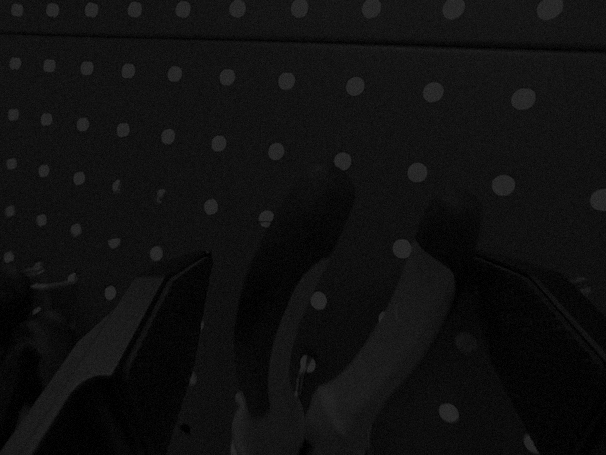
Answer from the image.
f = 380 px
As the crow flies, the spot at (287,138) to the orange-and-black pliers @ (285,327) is 3 in.
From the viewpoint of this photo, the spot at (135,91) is 6 in away.
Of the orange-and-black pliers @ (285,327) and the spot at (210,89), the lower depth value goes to the orange-and-black pliers @ (285,327).
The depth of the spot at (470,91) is 4 in.
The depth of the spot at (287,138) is 5 in.
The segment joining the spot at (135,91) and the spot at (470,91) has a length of 5 in.
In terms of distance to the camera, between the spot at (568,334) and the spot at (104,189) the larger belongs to the spot at (104,189).
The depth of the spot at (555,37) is 4 in.
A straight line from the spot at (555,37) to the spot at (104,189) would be 7 in long.
